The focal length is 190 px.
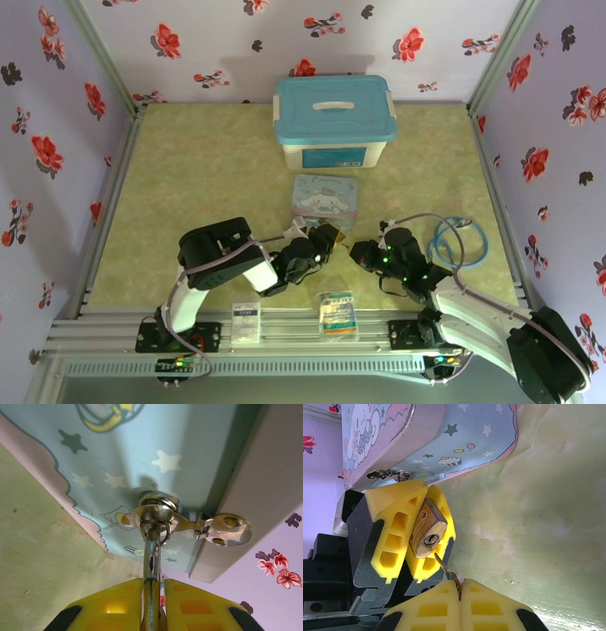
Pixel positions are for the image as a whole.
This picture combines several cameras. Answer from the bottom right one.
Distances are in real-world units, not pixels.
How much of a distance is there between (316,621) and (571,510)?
15.2cm

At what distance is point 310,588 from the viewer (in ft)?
0.361

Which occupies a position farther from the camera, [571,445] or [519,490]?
[519,490]

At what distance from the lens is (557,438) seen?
100 mm

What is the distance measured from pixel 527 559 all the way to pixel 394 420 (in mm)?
109

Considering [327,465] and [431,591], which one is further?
[327,465]

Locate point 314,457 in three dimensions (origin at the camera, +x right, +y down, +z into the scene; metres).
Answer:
(-0.530, -0.224, 0.684)

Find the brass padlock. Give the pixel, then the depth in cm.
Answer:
(427, 531), 10.3 cm

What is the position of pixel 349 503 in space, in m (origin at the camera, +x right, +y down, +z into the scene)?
(-0.103, -0.014, 0.176)

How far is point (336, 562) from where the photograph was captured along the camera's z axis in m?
0.129

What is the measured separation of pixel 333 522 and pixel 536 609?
187mm

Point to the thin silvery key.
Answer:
(445, 567)

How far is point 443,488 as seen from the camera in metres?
0.185

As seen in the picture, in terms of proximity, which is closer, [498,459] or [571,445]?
[571,445]

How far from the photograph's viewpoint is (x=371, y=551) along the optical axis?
0.331 feet

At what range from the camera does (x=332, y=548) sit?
0.133 m

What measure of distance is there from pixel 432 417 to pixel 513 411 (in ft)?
0.191

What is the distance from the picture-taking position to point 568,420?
0.096 m

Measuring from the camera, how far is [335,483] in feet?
2.344
